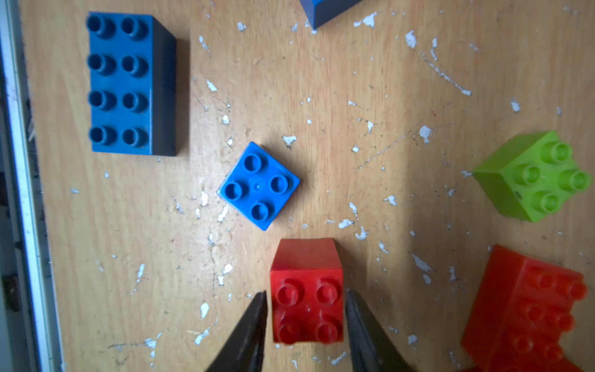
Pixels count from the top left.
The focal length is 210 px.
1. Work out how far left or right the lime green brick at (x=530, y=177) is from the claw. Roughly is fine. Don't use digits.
Right one hundred ten millimetres
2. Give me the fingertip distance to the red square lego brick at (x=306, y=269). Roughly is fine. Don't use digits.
Nineteen millimetres
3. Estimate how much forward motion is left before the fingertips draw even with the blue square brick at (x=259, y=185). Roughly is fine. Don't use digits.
Thirty millimetres
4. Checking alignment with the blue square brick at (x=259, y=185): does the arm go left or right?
Left
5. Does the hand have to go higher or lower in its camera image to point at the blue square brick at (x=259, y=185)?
Up
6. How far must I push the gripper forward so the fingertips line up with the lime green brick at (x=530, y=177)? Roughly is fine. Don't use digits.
Thirty millimetres
